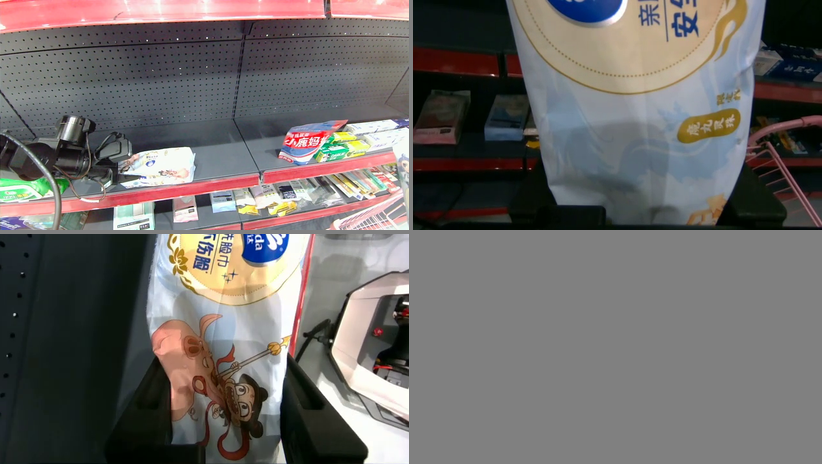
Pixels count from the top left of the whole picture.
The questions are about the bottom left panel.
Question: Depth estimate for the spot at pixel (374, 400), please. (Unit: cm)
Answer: 77.2 cm, roughly.

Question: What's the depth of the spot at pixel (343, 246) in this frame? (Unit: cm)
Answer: The camera is 109.7 cm from the spot at pixel (343, 246).

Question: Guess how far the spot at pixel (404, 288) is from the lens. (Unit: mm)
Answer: Around 743 mm.

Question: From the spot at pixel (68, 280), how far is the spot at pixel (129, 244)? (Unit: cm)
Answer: My estimate is 9.3 cm.

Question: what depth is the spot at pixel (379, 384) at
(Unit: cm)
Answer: I'd estimate 76.3 cm.

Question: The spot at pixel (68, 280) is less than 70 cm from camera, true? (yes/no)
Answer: Yes

